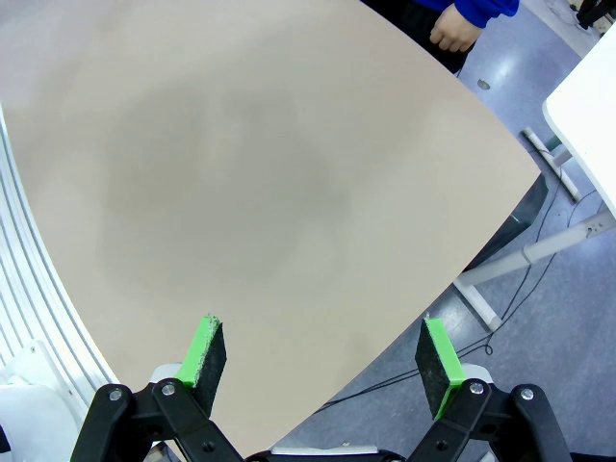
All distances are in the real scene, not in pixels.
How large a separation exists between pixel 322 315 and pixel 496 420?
10.53 inches

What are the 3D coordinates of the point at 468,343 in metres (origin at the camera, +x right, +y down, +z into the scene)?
(0.645, 0.422, 1.261)

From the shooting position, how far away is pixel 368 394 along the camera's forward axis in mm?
1166

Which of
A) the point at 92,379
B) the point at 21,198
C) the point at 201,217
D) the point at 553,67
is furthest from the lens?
the point at 553,67

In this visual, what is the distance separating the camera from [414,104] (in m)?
0.437

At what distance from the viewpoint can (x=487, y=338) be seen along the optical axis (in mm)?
1271

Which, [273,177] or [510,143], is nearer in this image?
[273,177]

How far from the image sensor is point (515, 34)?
196.2 cm

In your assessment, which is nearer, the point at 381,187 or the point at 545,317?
the point at 381,187

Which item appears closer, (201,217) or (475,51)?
(201,217)

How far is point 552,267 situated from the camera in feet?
4.575

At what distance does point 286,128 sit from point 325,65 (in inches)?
4.86

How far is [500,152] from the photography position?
433 mm

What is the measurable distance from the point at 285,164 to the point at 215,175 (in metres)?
0.080

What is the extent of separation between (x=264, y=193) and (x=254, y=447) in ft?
0.872

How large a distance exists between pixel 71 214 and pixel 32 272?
0.758 feet

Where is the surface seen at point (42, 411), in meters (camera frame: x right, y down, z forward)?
(-0.402, 0.261, 0.365)

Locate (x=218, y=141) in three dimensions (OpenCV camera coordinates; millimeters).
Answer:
(-105, -115, 389)

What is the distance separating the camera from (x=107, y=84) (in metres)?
0.400

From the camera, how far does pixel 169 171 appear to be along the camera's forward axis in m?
0.371

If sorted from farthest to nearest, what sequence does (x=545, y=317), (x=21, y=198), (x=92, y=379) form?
(x=545, y=317) > (x=21, y=198) > (x=92, y=379)

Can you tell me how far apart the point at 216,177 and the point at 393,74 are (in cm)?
28.9

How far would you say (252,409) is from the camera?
310 mm
